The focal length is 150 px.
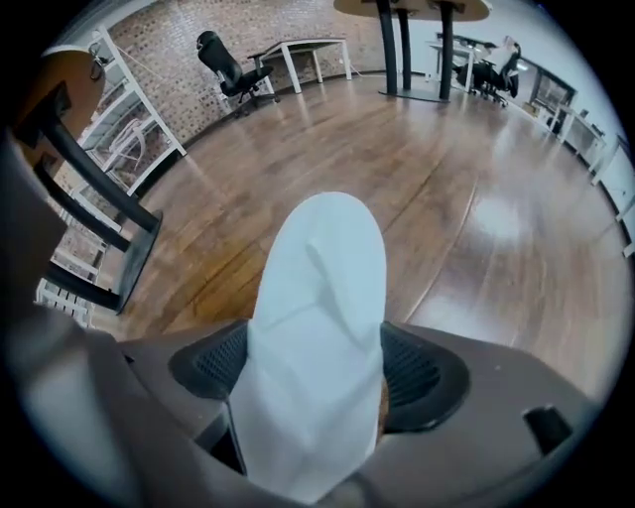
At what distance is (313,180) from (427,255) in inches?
12.30

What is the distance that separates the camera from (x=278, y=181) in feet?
1.32

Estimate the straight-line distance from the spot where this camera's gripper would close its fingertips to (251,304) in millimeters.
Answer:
180

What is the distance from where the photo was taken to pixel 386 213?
0.27 meters

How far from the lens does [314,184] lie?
35.9 centimetres

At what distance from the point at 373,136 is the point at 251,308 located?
0.62 metres

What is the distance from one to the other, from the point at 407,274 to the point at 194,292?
17.08 inches

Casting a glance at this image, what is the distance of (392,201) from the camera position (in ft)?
0.93

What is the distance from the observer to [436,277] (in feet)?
0.65

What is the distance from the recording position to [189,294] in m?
0.29

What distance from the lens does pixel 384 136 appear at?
0.42 m

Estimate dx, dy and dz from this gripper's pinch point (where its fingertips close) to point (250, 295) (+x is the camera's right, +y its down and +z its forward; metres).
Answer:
(-0.113, 0.026, 0.147)

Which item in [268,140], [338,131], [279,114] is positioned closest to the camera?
[338,131]

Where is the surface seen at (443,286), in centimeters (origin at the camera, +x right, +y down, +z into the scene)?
(19.7, 5.4, 19.0)

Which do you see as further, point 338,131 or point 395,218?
point 338,131

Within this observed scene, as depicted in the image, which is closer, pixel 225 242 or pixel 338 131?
pixel 225 242

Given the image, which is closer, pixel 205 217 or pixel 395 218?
pixel 395 218

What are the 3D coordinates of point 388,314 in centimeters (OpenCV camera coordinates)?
(10.3, 8.9, 19.3)

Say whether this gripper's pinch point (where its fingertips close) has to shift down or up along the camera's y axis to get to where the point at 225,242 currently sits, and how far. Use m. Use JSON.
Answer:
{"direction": "up", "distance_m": 0.075}

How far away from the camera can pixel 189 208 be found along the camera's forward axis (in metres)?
0.48

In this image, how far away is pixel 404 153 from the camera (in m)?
0.36

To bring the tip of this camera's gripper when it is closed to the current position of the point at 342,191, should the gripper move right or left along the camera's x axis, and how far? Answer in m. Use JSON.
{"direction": "right", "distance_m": 0.067}

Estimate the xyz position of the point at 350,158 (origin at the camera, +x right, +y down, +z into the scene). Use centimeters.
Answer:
(9.8, -26.9, 38.5)

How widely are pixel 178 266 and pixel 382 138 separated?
0.76 m

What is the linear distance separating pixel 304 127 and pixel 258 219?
576 millimetres

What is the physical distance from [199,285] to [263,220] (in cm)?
21.3

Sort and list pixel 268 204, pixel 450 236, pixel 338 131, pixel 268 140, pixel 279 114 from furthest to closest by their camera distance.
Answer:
pixel 279 114 > pixel 268 140 > pixel 338 131 > pixel 268 204 > pixel 450 236
